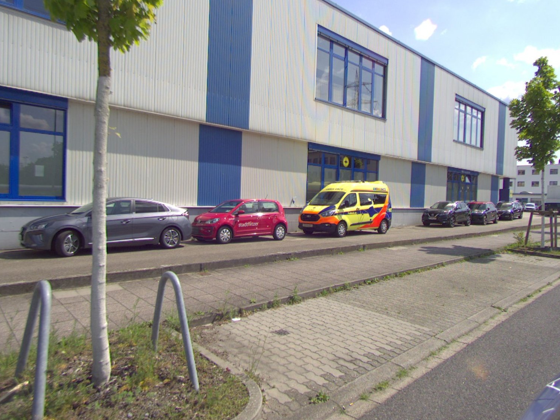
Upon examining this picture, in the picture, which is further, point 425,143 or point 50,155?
point 425,143

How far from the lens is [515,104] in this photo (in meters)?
13.1

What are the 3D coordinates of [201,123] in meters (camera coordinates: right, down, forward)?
(-2.92, -3.09, 13.47)

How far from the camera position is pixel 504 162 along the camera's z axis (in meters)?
35.5

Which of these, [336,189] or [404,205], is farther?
[404,205]

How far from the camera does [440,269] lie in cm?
853

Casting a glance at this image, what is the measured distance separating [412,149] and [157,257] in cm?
1919

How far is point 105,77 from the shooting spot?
2.47 meters

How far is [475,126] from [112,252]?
109 ft

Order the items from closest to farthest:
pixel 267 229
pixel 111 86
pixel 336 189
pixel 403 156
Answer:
pixel 111 86, pixel 267 229, pixel 336 189, pixel 403 156

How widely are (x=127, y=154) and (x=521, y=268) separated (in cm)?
1128

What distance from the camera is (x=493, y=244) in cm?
1307

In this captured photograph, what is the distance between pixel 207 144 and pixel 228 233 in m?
3.72

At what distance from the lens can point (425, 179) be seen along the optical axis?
2565cm

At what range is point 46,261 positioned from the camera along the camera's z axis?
7.95 metres

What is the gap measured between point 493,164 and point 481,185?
8.14ft

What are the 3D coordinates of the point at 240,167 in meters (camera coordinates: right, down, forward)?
(-1.59, -1.65, 14.82)

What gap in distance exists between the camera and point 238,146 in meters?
14.7

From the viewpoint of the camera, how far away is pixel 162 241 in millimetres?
10343

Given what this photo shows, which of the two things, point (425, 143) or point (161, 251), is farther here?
point (425, 143)

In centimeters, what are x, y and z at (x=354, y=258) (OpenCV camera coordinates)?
(172, 108, 874)

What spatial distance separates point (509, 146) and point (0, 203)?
39.8 meters

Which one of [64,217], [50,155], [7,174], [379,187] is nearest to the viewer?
[64,217]
